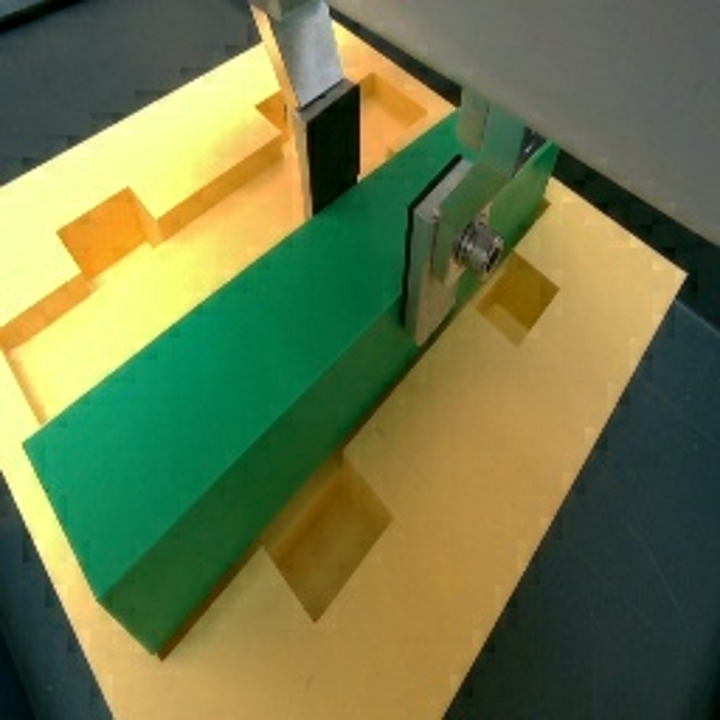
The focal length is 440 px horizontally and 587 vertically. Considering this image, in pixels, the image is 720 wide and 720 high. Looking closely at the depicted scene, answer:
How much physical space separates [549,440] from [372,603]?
7.3 centimetres

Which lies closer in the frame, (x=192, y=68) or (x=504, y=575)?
(x=504, y=575)

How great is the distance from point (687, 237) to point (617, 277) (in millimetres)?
92

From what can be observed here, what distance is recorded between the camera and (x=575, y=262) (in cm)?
18.5

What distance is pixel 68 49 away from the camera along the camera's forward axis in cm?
33.9

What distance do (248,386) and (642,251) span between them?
0.177 metres

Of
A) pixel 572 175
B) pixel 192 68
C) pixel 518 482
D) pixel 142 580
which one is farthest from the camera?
pixel 192 68

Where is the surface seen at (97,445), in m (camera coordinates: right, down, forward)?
(-0.058, 0.015, 0.099)

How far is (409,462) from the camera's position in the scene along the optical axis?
142 millimetres

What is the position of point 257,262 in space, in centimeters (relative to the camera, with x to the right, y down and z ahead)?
(-2.8, -2.1, 13.0)

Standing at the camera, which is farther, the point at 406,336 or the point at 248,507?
the point at 406,336

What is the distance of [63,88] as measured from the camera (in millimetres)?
316

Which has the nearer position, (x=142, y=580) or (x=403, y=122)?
(x=142, y=580)

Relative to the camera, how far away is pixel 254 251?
19.3cm

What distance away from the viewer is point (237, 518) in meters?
0.112

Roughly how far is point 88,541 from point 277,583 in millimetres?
52

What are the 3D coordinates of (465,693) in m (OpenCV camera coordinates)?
(0.042, 0.093, 0.161)

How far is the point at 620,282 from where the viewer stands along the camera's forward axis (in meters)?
0.182

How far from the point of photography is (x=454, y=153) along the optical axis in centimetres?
15.9

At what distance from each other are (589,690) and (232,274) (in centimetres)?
18.6

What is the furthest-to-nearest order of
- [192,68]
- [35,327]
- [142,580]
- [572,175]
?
[192,68] → [572,175] → [35,327] → [142,580]

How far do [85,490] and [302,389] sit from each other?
0.166 feet

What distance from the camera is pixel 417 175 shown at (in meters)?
0.153
